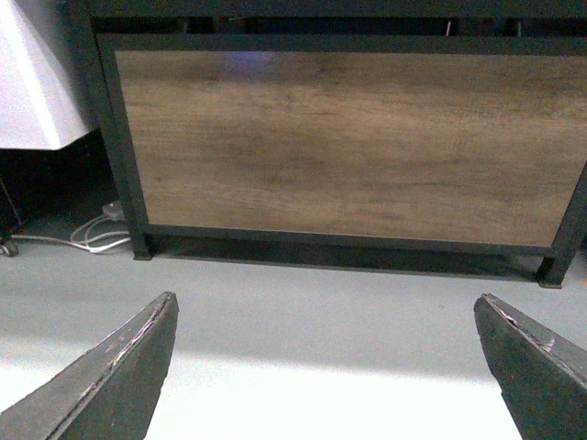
How far is it from the spot at (455,122) over to the spot at (388,204) in cm?

21.5 centimeters or so.

which one closer to camera, the spot at (141,186) or the spot at (455,122)?

Going with the spot at (455,122).

I want to know how far the spot at (388,204) is from the camera. Measure in cm.

81.2 centimeters from the camera.

what is distance of the spot at (385,424) to the camera
Measure in cm.

Depth: 60.3 centimeters.

